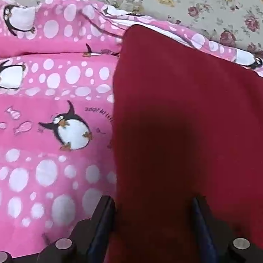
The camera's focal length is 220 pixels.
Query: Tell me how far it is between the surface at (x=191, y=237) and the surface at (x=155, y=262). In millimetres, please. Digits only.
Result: 24
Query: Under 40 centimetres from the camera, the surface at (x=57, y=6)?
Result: yes
